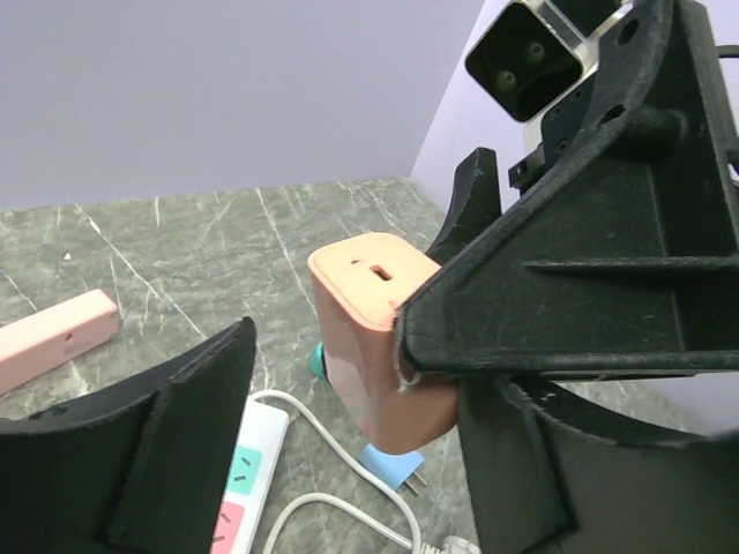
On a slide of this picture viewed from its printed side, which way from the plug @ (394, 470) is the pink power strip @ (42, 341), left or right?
Left
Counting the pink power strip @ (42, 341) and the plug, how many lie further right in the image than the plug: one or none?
None
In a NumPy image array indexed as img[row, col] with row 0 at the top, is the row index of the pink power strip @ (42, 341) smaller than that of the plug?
Yes
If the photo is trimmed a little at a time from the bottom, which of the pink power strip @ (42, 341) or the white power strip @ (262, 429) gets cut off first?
The white power strip
